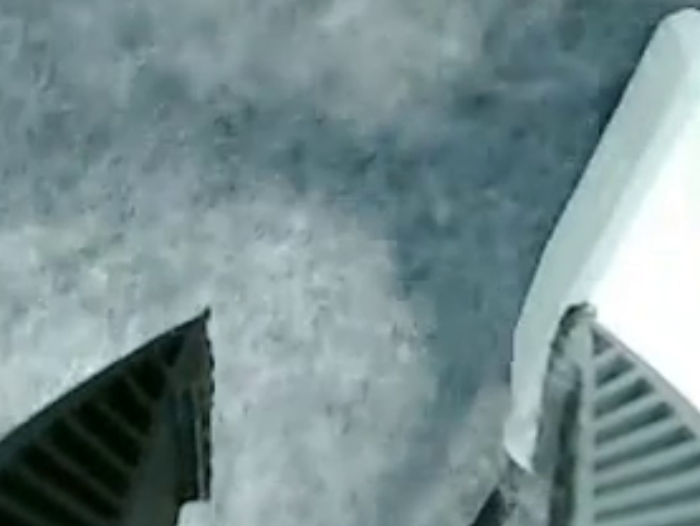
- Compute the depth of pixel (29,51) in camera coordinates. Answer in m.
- Depth: 0.166 meters.
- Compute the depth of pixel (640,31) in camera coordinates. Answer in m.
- Depth: 0.155 meters.
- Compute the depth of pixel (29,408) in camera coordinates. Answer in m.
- Depth: 0.180 meters.
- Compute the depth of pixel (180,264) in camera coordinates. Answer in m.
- Depth: 0.170 meters.
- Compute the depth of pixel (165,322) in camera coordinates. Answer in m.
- Depth: 0.173 meters.
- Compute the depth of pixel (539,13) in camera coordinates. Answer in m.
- Depth: 0.156 meters.
